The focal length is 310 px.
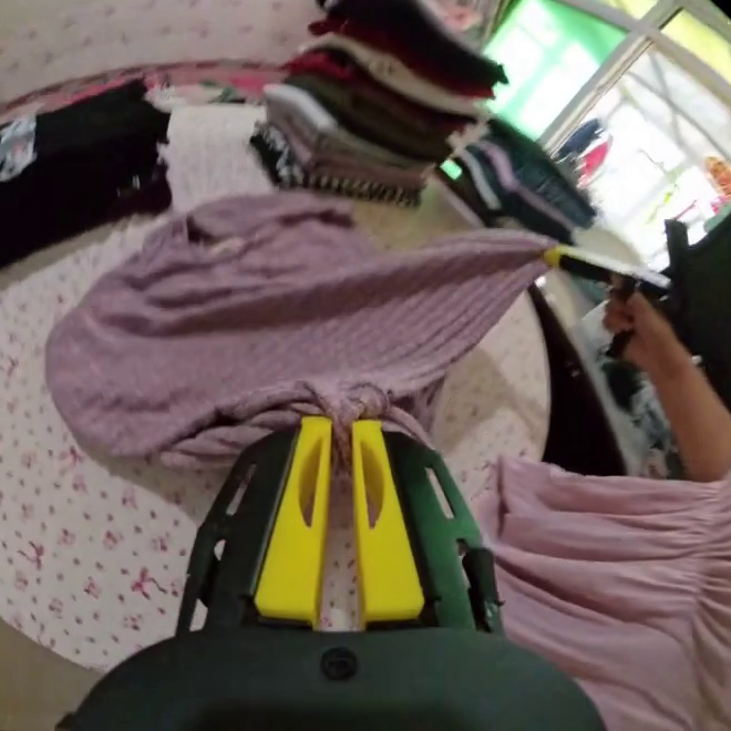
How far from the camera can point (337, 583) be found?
26.1cm

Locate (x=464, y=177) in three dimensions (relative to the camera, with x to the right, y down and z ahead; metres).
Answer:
(0.319, -0.609, 0.901)

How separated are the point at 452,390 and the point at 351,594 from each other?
31.0cm

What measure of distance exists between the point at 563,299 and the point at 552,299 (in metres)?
0.08

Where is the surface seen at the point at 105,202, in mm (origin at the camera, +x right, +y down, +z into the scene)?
(-378, -269, 341)

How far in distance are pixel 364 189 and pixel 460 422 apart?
52.3cm

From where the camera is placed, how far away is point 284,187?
54.8 cm

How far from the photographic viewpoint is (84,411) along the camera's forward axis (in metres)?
0.23

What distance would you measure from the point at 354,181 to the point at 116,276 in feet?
1.61

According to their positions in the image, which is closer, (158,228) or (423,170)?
(158,228)

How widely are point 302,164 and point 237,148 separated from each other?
215 millimetres

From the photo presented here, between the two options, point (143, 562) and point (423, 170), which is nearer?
point (143, 562)

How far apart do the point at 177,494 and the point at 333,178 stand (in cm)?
61.3

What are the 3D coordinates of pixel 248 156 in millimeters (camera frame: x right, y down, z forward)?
(-245, -476, 594)

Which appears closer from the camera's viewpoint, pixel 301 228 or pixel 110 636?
pixel 110 636

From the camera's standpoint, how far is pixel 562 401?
620mm

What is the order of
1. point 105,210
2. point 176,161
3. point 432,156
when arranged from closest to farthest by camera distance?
1. point 105,210
2. point 176,161
3. point 432,156

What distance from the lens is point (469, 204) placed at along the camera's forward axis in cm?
88.2

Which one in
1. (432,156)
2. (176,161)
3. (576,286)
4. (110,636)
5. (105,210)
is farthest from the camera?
(576,286)

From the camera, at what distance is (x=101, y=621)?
15.0 centimetres

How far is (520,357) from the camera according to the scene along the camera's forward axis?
0.59 metres

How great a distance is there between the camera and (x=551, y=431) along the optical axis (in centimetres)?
54.9

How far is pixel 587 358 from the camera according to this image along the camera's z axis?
2.279 feet
